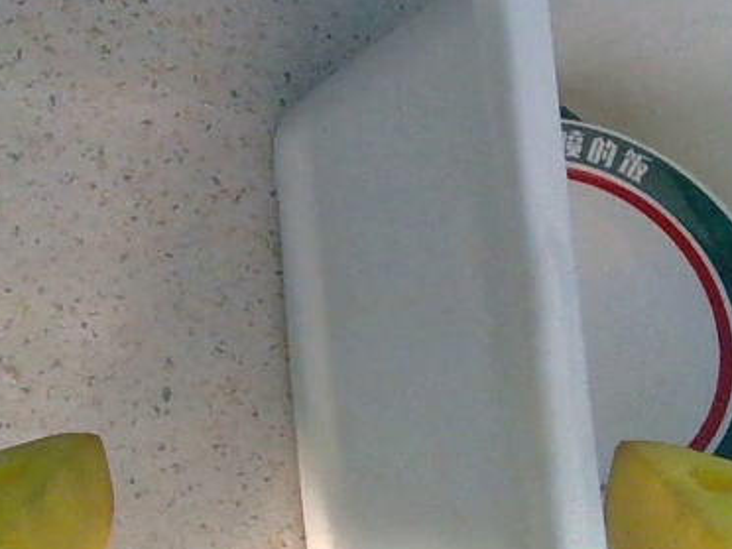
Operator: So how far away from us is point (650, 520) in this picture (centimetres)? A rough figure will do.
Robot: 8
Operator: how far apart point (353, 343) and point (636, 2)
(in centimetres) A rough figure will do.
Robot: 16
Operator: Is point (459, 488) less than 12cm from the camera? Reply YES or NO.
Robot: NO
